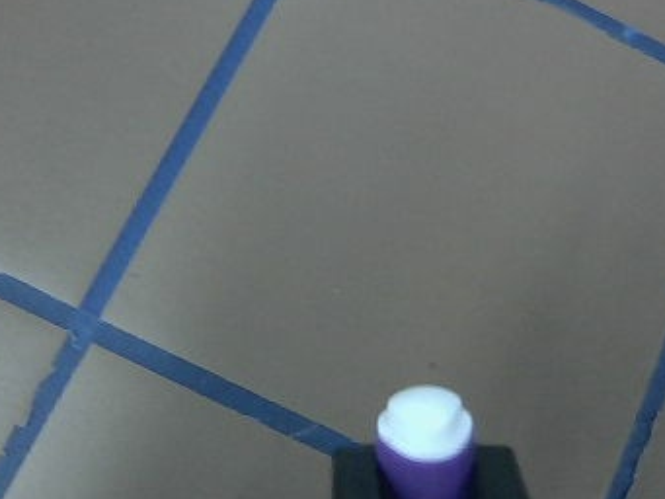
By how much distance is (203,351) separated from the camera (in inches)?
15.38

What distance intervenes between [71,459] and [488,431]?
0.577 ft

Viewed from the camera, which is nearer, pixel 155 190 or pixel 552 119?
pixel 155 190

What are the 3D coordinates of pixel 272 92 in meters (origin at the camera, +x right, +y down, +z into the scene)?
(-0.028, -0.072, 0.412)

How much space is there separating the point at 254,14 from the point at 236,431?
0.188 m

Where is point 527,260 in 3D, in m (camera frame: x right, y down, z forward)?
(0.090, 0.005, 0.416)

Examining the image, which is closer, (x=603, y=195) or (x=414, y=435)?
(x=414, y=435)

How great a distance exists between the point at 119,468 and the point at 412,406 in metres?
0.261

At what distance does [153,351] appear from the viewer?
15.26 inches

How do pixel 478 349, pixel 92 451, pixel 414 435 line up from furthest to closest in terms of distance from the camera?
pixel 478 349
pixel 92 451
pixel 414 435

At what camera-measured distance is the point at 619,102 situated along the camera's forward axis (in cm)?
43.6

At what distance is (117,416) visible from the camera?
38.2 cm

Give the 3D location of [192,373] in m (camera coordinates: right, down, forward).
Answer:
(-0.059, 0.052, 0.388)

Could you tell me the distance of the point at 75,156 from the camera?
395mm

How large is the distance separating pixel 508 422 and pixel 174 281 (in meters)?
0.158

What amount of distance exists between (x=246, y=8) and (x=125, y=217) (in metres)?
0.112

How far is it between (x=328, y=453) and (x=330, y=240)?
91mm

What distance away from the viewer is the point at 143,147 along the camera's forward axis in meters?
0.400

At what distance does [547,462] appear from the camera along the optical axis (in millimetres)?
403

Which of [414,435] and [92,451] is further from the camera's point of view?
[92,451]

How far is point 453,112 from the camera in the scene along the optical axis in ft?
1.388

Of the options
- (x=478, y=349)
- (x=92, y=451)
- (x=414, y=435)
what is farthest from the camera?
(x=478, y=349)

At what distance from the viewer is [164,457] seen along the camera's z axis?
0.382m
